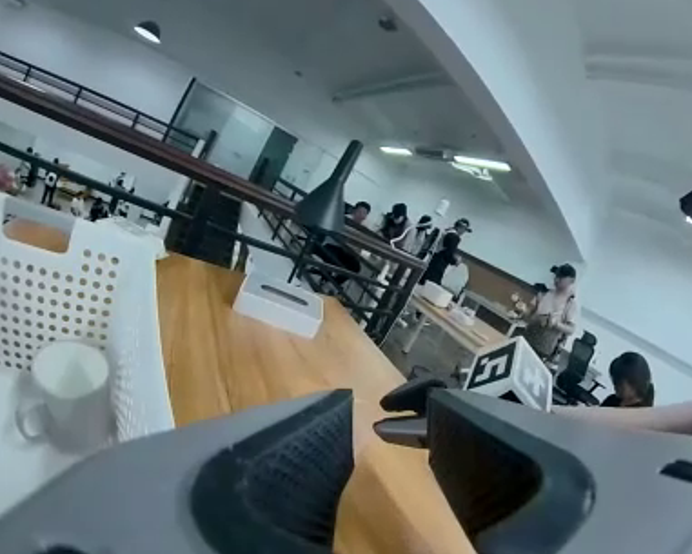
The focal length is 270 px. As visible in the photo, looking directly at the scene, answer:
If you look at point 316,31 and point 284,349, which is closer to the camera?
point 284,349

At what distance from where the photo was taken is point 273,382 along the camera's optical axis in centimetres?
49.6

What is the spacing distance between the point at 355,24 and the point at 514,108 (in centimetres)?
286.7

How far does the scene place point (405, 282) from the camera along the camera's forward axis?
1.77 meters

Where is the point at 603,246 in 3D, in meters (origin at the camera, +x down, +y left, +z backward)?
(-0.411, -3.905, -3.073)

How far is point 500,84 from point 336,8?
285.4cm

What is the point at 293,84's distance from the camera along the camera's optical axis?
4826 millimetres

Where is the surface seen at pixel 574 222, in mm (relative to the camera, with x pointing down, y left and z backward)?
(-612, -2668, -2505)

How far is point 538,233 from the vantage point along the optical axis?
3937mm

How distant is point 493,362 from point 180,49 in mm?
6522

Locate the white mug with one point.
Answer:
(64, 393)

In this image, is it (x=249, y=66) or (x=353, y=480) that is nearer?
(x=353, y=480)

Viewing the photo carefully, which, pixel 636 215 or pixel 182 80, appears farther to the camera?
pixel 182 80

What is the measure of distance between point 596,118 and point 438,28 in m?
2.49

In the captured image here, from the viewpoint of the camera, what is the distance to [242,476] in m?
0.06

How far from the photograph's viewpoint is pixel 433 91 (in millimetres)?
3580

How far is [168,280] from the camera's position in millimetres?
612

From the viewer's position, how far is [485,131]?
151.57 inches
